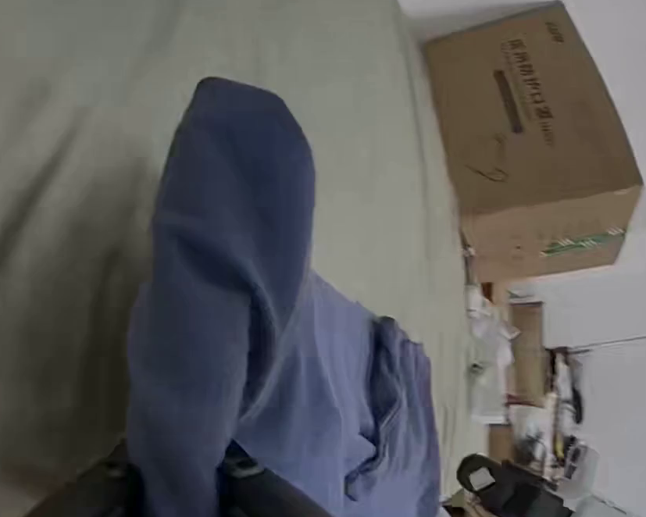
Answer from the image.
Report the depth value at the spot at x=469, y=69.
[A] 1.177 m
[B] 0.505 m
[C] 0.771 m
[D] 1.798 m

A

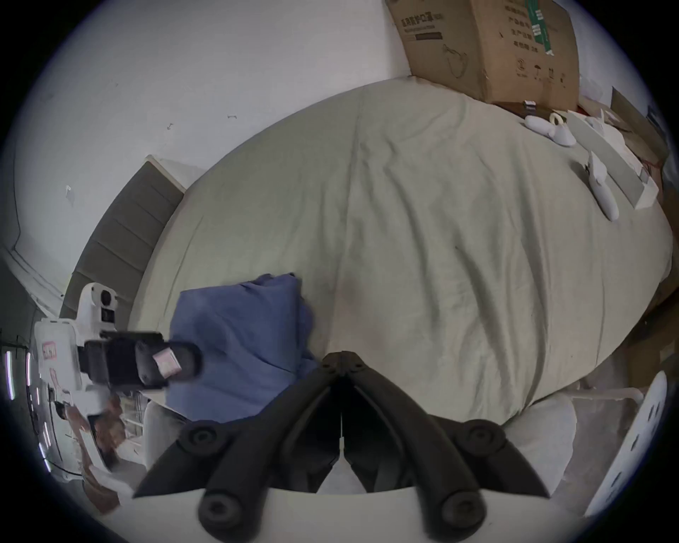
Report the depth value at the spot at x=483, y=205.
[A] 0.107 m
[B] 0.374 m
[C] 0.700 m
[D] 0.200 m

D

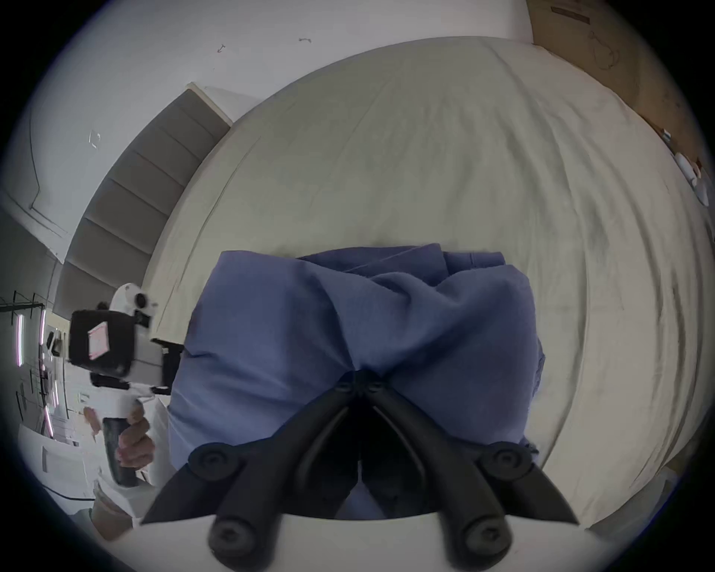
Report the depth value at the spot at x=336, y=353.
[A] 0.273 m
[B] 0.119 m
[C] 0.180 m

B

